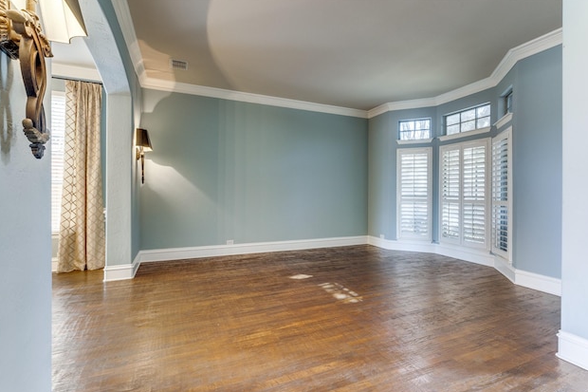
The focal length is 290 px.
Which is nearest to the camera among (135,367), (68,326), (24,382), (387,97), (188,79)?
(24,382)

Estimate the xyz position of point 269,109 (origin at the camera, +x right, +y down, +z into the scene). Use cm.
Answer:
(-48, -174, 575)

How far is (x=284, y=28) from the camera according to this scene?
11.0 feet

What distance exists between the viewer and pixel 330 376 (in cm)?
190

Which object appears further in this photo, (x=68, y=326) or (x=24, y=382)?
(x=68, y=326)

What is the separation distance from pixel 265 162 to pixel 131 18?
3.11m

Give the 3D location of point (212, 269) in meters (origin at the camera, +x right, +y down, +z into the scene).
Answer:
(-1.26, 1.14, 4.46)

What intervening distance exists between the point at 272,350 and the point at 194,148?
155 inches

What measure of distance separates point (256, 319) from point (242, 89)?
13.5ft

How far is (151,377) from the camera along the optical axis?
190 cm

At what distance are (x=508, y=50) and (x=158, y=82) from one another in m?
5.26

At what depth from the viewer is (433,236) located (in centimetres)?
574

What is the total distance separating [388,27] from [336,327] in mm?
3290

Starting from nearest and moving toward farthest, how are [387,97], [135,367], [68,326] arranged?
[135,367], [68,326], [387,97]

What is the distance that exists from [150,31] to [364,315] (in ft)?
13.1

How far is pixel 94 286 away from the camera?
3631mm

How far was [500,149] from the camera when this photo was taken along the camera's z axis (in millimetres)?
4305

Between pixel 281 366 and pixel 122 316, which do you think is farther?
pixel 122 316

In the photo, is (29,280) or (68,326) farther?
(68,326)

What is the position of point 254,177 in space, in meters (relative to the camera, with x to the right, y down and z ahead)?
(-0.77, -0.36, 5.63)

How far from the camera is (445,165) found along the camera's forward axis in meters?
5.50

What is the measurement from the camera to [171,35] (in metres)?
3.50

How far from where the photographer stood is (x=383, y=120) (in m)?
6.27
